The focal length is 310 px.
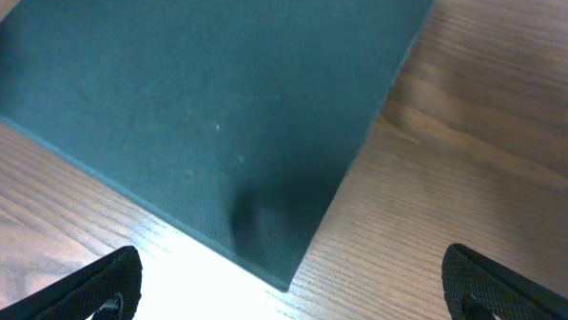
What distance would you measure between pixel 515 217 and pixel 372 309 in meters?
0.13

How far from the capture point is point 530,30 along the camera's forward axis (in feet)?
0.79

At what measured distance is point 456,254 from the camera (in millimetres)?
86

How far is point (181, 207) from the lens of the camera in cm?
14.6

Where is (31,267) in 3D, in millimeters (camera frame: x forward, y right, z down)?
(252, -205, 87)

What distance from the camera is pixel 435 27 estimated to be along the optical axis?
9.75 inches

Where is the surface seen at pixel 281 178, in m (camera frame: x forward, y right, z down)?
(0.149, -0.001, 0.009)

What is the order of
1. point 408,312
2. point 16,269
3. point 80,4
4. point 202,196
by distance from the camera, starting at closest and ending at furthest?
point 202,196 → point 80,4 → point 408,312 → point 16,269

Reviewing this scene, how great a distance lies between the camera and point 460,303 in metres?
0.08

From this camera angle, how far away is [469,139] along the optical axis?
23.5 cm

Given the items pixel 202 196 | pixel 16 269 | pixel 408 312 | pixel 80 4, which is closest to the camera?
pixel 202 196

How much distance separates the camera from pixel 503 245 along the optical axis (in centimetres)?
22.4

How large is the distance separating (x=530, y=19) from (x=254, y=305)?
0.31 meters

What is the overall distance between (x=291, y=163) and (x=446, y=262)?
0.08 meters

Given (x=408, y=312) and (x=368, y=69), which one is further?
(x=408, y=312)

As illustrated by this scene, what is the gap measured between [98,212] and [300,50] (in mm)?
209

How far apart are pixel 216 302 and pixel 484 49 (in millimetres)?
290

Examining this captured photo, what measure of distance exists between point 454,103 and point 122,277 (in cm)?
24.7

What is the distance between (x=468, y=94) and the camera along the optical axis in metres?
0.24

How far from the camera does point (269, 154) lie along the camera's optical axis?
0.498 ft

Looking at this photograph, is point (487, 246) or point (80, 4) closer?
point (80, 4)

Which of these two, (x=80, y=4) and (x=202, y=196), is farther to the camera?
(x=80, y=4)

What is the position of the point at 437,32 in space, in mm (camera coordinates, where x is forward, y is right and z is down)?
(247, 125, -103)
